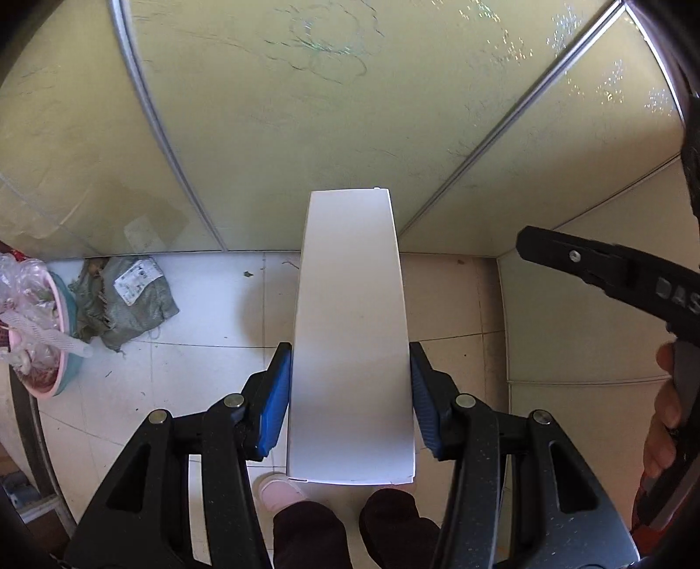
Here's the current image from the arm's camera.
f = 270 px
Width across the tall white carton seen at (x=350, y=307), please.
4.9 cm
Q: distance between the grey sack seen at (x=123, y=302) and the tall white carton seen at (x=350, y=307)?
57.4 cm
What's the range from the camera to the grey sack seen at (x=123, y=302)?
42.3 cm
